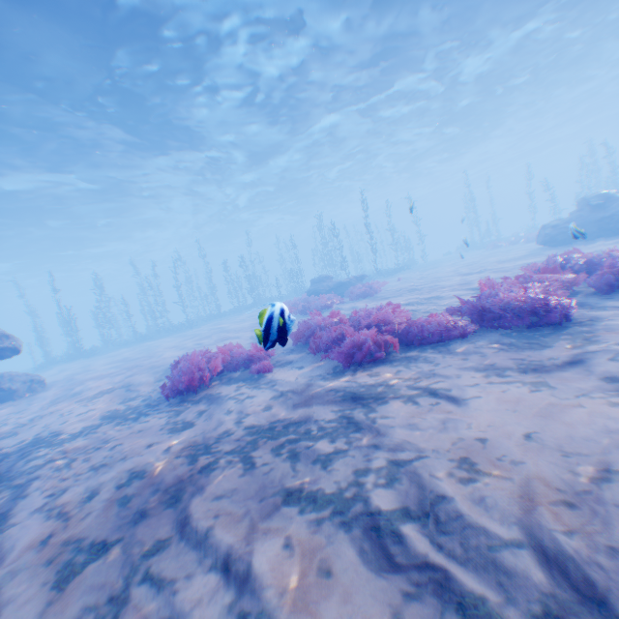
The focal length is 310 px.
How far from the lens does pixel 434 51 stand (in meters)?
18.3

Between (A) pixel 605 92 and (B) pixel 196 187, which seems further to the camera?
(A) pixel 605 92

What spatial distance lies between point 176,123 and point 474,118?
27961 millimetres

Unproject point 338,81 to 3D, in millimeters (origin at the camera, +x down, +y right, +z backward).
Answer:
(-13822, 1790, -18781)

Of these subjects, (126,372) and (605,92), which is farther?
(605,92)

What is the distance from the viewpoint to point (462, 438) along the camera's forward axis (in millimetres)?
2740

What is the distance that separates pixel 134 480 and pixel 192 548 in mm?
1646

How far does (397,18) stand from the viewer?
15.0m

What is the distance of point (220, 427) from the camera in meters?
4.35

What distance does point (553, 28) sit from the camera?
750 inches

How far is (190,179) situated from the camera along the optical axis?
27.3 m

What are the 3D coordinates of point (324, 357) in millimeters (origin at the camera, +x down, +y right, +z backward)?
(901, 282, -5824)

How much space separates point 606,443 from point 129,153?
25853 millimetres

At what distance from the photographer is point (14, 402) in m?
11.4

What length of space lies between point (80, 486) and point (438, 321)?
5947 mm

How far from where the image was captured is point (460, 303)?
268 inches

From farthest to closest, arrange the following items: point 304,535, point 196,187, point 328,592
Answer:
point 196,187 → point 304,535 → point 328,592

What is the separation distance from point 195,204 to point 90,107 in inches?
746

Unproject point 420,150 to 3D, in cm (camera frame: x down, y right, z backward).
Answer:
(-1846, 1285, -3591)

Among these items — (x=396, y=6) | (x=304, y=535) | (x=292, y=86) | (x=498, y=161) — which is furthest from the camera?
(x=498, y=161)

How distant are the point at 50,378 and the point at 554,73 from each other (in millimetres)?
41774

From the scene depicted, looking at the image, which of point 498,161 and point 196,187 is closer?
point 196,187

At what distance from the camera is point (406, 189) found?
55844mm
